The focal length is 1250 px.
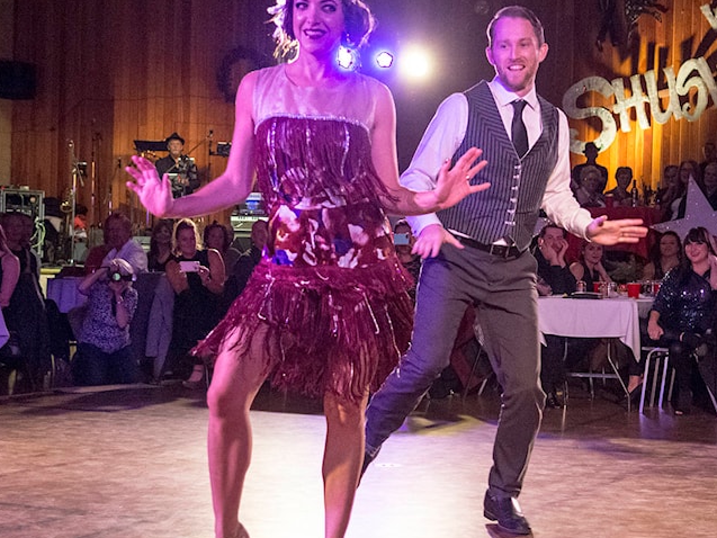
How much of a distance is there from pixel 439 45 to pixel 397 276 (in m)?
12.3

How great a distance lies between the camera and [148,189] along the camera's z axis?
9.16 feet

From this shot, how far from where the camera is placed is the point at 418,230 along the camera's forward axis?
3527 millimetres

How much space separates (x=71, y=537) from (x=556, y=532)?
56.6 inches

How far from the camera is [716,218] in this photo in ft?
34.2

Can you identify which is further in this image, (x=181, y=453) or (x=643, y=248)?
(x=643, y=248)

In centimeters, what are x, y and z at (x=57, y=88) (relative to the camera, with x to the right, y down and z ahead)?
(-403, -243, 1703)

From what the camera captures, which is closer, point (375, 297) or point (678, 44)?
point (375, 297)

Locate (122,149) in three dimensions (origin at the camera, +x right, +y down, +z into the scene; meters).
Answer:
(-3.05, -1.55, 16.32)

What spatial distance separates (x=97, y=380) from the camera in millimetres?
8064

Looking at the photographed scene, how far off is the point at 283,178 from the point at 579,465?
2.74 m

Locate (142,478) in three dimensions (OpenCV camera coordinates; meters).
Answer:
(-0.80, 0.78, 4.68)

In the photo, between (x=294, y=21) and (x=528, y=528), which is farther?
(x=528, y=528)

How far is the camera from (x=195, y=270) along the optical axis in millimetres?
8432

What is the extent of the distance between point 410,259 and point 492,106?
4193 millimetres

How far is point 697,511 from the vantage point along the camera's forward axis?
4.16m

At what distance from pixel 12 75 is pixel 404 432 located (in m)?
12.4

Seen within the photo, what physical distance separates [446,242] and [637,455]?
90.1 inches

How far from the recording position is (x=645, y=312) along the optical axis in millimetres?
7823

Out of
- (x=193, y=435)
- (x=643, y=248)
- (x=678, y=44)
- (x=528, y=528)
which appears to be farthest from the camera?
(x=678, y=44)

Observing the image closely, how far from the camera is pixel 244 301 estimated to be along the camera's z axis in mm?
2869

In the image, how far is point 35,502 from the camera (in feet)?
13.7

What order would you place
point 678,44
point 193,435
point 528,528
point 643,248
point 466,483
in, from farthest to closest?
1. point 678,44
2. point 643,248
3. point 193,435
4. point 466,483
5. point 528,528
